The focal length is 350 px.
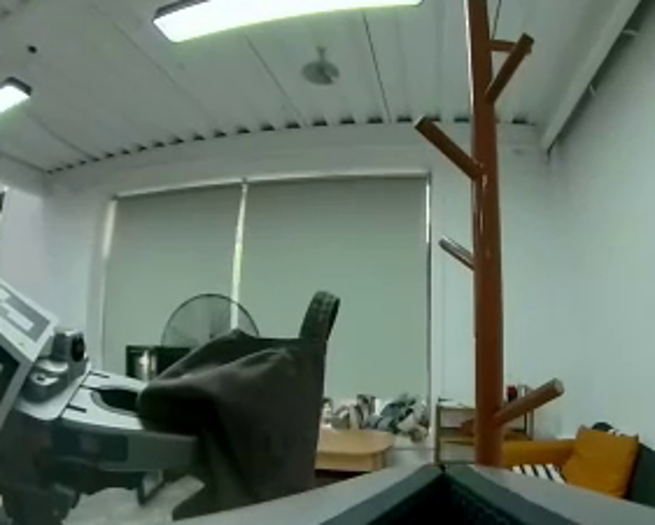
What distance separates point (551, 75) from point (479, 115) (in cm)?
214.0

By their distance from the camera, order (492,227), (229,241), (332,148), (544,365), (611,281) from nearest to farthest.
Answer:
(492,227), (611,281), (544,365), (332,148), (229,241)

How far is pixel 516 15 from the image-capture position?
1479 mm

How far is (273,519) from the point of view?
0.084m

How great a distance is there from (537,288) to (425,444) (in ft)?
4.636

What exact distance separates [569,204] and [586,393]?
1357mm

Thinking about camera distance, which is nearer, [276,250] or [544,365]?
[544,365]

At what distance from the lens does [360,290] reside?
9.268ft

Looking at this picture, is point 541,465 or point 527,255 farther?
point 527,255

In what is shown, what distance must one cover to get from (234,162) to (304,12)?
6.376 feet

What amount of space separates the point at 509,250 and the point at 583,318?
0.782 m

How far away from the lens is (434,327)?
2467mm

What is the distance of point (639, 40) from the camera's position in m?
1.119

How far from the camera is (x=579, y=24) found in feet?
4.524

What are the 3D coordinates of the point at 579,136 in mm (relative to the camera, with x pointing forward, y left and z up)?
(1942, -1664, 932)

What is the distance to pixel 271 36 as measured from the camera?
1.981m

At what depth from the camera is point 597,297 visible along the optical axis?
5.261 ft

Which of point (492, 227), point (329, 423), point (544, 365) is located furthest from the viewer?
point (329, 423)

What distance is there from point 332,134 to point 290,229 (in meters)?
0.863

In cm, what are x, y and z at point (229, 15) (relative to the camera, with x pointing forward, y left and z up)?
(141.5, 47.5, 103.0)

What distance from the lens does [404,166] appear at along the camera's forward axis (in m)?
2.760

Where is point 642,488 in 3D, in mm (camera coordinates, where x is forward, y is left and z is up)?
(857, -1183, -937)

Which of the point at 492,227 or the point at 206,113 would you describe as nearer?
the point at 492,227
